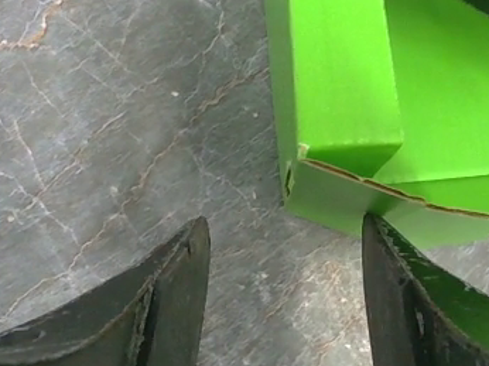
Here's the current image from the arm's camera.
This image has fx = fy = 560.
Operator: Measured only along the gripper's pointing direction, how far away from the fingertips is the box at [427, 117]? Report lengths in mm. Roughly is fine. Just the number.
Robot: 51
Operator: In the photo, does the box at [427, 117] appear to the left of the hand? (yes/no)
Robot: no
